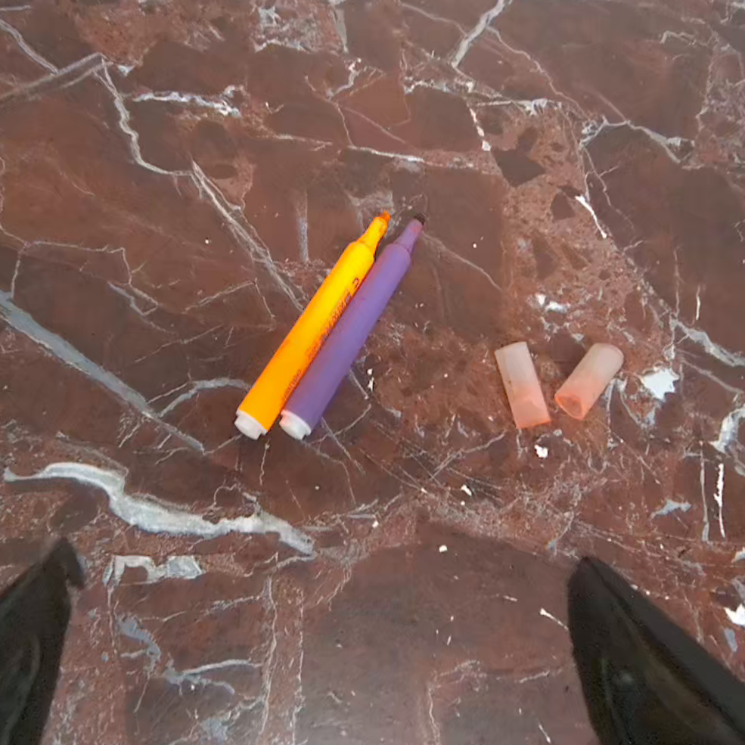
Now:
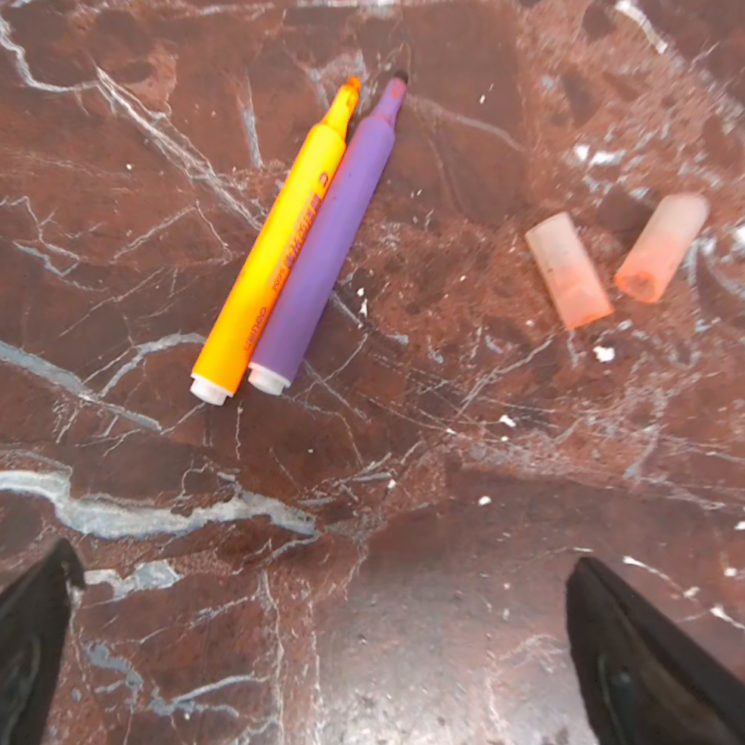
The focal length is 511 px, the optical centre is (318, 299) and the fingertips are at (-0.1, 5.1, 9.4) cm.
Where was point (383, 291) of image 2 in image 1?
[386, 374]
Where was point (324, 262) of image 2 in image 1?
[349, 343]
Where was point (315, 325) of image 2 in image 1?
[334, 390]
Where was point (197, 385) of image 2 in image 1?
[240, 420]
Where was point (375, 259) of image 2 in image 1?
[383, 349]
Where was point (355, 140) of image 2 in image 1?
[382, 258]
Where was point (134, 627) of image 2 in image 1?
[160, 607]
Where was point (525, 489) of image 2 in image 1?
[473, 545]
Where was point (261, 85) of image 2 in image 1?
[315, 201]
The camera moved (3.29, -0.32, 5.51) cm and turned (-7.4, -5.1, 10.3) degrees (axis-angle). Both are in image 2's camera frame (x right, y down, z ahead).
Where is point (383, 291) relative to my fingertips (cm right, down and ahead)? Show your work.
In image 1: (386, 374)
Lens distortion: small
With the camera's turn undone = (386, 374) rotated by (7.4, 5.1, -10.3) degrees = (439, 291)
Parallax in x = 439 - 383 = 56 px
Pixels from centre = 439 - 318 = 121 px
Depth = (focal length · move right - pixels from centre · move ahead) / parallax = (511 · 3.29 - 121 · 5.51) / 56 = (1681.19 - 666.71) / 56 = 1014.48 / 56 = 18.1 cm
Right of the camera = (x - centre x) · depth / focal length = (383 - 318) · 18.1 / 511 = 2.3 cm
Down from the camera = (y - centre y) · depth / focal length = (291 - 299) · 18.1 / 511 = -0.3 cm
Offset = (right, down, depth) - fingertips = (2.3, -0.3, 18.1) - (-0.1, 5.1, 9.4) = (2.4, -5.4, 8.7) cm
Would closing now pinch that exact spot? no
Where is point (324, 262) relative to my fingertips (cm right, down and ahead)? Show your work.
In image 1: (349, 343)
Lens distortion: small
With the camera's turn undone = (349, 343) rotated by (7.4, 5.1, -10.3) degrees = (396, 267)
Parallax in x = 396 - 324 = 72 px
Pixels from centre = 396 - 318 = 78 px
Depth = (focal length · move right - pixels from centre · move ahead) / parallax = (511 · 3.29 - 78 · 5.51) / 72 = (1681.19 - 429.78) / 72 = 1251.41 / 72 = 17.4 cm
Right of the camera = (x - centre x) · depth / focal length = (324 - 318) · 17.4 / 511 = 0.2 cm
Down from the camera = (y - centre y) · depth / focal length = (262 - 299) · 17.4 / 511 = -1.3 cm
Offset = (right, down, depth) - fingertips = (0.2, -1.3, 17.4) - (-0.1, 5.1, 9.4) = (0.3, -6.4, 8.0) cm
Would closing now pinch that exact spot? no
